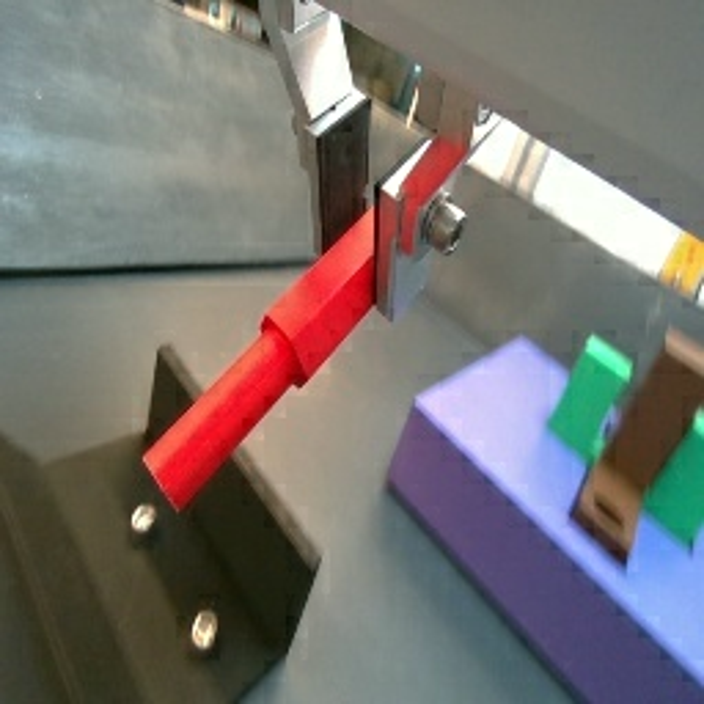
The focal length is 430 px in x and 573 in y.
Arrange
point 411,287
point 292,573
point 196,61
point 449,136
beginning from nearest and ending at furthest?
point 449,136 → point 411,287 → point 292,573 → point 196,61

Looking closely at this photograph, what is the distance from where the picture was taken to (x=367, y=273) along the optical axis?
0.448 feet

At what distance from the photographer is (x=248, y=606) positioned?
190 millimetres

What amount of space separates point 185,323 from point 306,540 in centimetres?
21.2

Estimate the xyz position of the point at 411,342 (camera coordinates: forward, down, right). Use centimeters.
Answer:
(47.7, -0.8, 7.4)

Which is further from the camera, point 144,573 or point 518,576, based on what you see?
point 518,576

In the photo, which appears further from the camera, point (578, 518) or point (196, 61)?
point (196, 61)

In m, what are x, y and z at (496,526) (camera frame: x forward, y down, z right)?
(0.247, 0.076, 0.088)

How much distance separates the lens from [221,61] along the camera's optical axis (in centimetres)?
46.7

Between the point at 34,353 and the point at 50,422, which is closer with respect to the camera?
the point at 50,422

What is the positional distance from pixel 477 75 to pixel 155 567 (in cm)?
18.9

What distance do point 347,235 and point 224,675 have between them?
0.448 ft

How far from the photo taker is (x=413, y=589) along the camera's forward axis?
0.241m

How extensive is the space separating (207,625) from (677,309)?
0.491 metres

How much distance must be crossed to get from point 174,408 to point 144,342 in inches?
4.18

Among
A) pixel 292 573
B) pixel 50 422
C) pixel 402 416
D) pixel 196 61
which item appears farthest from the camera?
pixel 196 61

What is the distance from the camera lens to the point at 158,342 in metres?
0.308

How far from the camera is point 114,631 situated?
16.3 cm

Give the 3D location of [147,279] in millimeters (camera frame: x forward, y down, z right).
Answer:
(360, -46, -166)

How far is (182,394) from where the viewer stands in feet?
0.687

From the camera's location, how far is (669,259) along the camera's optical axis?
0.489 meters

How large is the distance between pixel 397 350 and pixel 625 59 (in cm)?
39.6

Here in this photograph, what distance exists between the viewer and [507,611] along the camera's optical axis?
9.77 inches
